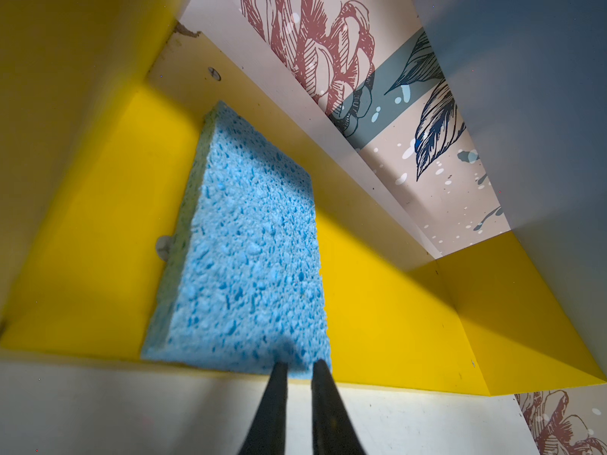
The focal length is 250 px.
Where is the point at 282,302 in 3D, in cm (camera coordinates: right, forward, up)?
(-0.9, 10.8, -2.9)

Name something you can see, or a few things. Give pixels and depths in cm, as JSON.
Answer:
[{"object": "thin light blue sponge", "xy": [251, 256], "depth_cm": 10.6}]

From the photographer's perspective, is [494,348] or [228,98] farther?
[494,348]

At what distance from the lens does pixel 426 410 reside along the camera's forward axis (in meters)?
0.229

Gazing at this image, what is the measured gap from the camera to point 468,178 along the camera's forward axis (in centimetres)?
52.9

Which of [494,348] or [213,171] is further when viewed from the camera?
[494,348]

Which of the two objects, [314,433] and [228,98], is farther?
[228,98]

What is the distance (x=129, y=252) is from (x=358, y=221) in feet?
0.687

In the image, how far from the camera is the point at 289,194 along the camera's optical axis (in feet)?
0.483

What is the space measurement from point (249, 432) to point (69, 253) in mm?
65

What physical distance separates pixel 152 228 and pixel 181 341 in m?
0.042

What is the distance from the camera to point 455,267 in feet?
1.469

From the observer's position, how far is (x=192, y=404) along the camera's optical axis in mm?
92

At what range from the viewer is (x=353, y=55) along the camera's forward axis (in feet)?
1.195

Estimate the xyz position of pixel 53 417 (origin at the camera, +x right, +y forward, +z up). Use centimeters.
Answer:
(-6.5, 6.6, -4.6)

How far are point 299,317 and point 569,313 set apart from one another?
39.3cm

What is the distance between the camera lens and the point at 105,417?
0.242 feet

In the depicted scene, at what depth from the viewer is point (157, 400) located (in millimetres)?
85
